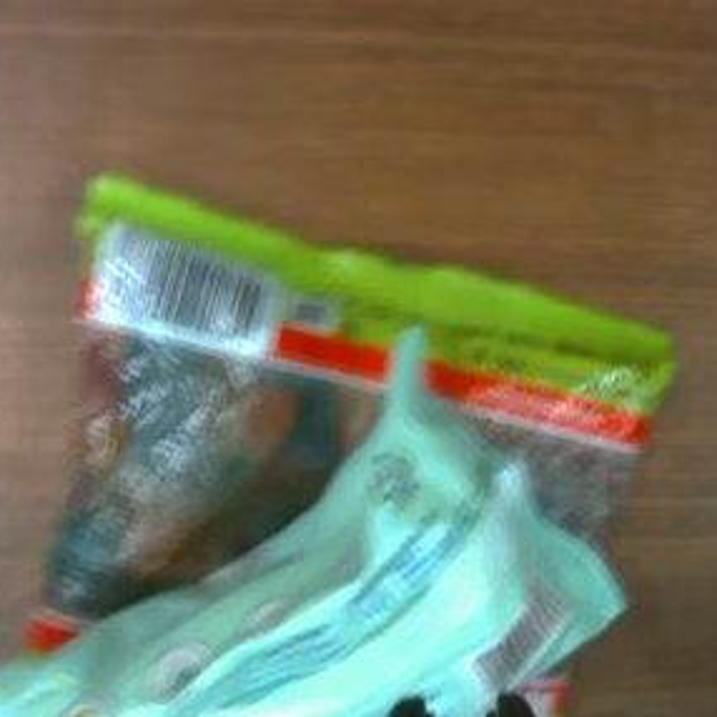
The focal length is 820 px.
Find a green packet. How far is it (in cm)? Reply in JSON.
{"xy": [244, 322], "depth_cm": 19.5}
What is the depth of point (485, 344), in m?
0.206
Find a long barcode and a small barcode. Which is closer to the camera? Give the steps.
Long barcode: pixel (545, 617), depth ≈ 15.8 cm
Small barcode: pixel (176, 292), depth ≈ 19.2 cm
Comparison: 15.8 < 19.2
Closer to the camera: long barcode
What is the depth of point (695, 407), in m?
0.220
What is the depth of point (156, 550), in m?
0.197
